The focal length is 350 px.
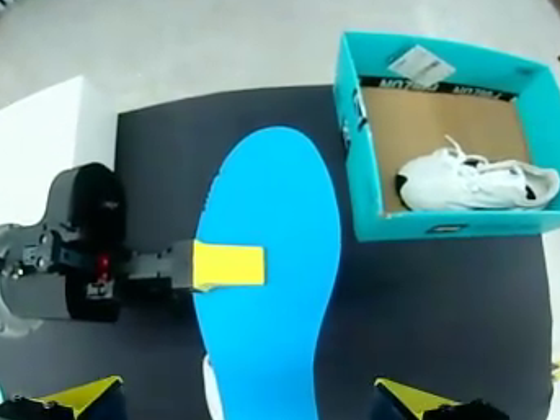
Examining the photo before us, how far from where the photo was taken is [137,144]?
23.49 inches

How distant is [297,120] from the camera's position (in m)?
0.60

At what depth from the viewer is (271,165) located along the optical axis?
0.22 m

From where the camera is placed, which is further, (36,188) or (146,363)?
(146,363)

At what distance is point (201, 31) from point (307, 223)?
1.80 meters

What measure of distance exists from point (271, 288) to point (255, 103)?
1.570ft

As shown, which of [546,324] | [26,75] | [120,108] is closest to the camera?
[546,324]

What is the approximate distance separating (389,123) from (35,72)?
2.20 meters

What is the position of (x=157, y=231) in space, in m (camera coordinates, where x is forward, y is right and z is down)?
(0.550, -0.203, 0.032)

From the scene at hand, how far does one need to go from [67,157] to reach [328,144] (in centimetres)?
41.6

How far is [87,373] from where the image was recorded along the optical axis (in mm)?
485

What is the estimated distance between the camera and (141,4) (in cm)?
177.0

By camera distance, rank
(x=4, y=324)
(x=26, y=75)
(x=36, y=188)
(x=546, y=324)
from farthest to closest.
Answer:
(x=26, y=75) → (x=546, y=324) → (x=36, y=188) → (x=4, y=324)

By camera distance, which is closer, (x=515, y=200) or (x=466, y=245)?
(x=515, y=200)

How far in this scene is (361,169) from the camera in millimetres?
463

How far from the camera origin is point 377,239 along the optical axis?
0.53 meters

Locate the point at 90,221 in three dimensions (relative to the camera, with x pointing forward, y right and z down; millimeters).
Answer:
(209, -127, 4)

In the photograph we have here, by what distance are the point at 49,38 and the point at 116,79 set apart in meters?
0.87

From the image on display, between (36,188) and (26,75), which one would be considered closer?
(36,188)

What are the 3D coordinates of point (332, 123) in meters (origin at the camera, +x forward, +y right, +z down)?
(0.591, 0.092, -0.153)

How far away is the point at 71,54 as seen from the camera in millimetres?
1700

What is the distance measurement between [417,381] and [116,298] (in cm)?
47.9

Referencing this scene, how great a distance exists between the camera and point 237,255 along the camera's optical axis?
19.1 centimetres
